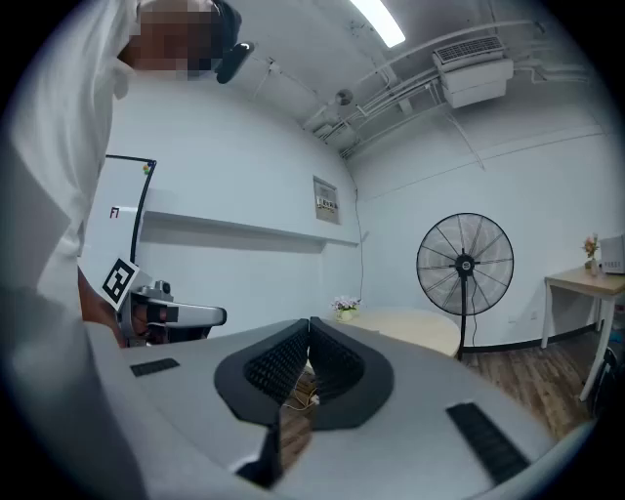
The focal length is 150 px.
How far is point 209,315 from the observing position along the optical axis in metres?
0.18

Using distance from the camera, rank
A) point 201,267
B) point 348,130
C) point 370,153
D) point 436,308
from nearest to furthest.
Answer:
point 201,267
point 436,308
point 348,130
point 370,153

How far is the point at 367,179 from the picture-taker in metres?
2.14

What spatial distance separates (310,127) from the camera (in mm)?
1777

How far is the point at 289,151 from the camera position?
1.44 m

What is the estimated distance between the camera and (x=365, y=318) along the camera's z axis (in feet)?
3.11

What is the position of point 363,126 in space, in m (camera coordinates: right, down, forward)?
(0.804, -1.893, 1.890)

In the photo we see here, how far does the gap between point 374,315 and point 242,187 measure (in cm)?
137.1

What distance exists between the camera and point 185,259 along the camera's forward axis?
0.78 m

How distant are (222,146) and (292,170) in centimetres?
70.4

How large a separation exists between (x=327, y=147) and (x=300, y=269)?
1.90 m

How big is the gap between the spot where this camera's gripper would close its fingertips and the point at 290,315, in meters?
1.32

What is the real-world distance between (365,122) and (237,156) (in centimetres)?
188.6

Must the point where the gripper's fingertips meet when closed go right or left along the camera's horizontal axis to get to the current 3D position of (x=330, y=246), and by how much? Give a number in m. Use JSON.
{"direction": "right", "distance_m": 0.212}

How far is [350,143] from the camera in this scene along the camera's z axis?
209.7cm

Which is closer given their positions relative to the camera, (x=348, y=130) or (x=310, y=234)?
(x=310, y=234)

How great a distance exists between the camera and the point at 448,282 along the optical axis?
0.93 m

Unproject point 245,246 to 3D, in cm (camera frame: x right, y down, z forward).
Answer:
(-52.7, 0.3, 110.0)

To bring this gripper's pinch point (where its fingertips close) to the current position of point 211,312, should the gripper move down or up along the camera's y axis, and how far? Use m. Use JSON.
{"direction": "down", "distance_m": 0.043}

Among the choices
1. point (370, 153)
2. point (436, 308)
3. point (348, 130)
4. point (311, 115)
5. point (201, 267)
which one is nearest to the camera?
point (201, 267)

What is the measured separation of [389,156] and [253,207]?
2090 millimetres

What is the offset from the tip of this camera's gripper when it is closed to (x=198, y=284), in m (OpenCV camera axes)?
(-0.744, 0.201, 0.710)

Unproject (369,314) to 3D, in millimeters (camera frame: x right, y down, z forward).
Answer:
(430, 522, 1022)

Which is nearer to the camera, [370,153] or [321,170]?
[321,170]

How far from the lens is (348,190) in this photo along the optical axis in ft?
7.11

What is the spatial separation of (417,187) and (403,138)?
850mm
